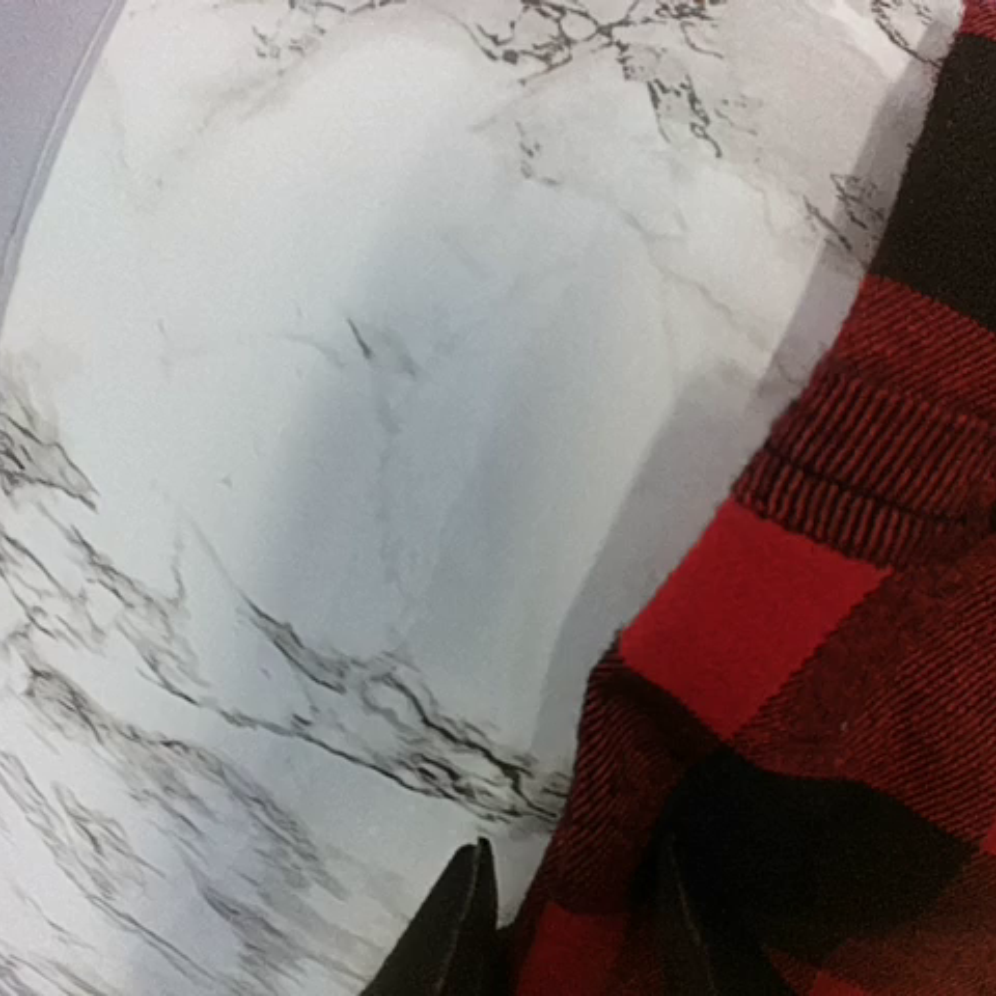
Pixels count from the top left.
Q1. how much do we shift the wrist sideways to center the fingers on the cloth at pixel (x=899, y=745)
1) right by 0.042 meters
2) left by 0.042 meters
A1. 1)

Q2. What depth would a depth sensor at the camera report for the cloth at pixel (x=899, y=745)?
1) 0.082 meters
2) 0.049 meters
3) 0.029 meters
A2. 1)

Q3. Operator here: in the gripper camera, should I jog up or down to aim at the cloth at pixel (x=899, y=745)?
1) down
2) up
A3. 2)

